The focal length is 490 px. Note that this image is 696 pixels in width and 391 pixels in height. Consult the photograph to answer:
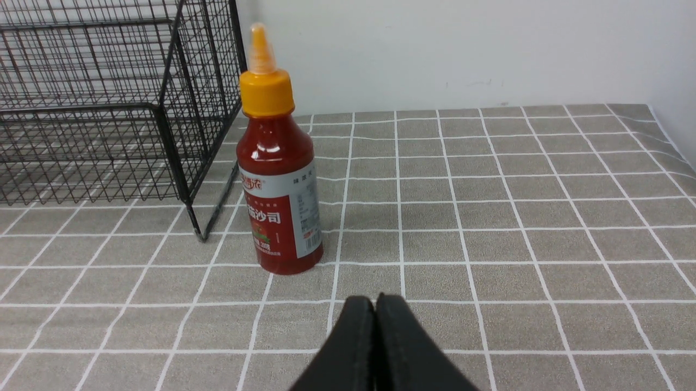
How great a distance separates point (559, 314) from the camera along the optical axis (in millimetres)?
324

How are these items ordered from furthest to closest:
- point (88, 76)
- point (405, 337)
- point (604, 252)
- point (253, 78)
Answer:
point (88, 76) > point (604, 252) > point (253, 78) > point (405, 337)

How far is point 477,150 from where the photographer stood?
506 millimetres

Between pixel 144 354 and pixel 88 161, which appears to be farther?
pixel 88 161

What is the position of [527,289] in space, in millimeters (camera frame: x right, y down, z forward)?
(117, 59, 344)

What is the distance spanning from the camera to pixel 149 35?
0.551m

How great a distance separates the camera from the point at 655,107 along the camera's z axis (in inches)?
22.43

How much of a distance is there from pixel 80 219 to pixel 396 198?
0.282 meters

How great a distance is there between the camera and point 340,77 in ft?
1.877

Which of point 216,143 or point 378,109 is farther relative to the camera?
point 378,109

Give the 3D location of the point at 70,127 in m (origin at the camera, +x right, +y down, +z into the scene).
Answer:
(-0.339, -0.091, 0.585)

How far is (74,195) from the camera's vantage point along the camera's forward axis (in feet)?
1.548

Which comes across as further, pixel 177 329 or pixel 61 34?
pixel 61 34

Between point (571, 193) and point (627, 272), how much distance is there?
0.100m

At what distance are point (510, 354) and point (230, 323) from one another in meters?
0.181

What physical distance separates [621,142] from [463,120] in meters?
0.162

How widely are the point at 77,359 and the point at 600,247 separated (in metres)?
0.373

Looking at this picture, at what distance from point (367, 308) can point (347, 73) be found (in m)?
0.494

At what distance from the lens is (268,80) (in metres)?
0.296

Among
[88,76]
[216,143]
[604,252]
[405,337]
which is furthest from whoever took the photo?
[88,76]

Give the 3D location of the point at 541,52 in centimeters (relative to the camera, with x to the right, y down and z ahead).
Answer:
(20.1, -16.7, 54.4)

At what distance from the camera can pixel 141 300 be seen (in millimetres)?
354

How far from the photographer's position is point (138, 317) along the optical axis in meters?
0.341
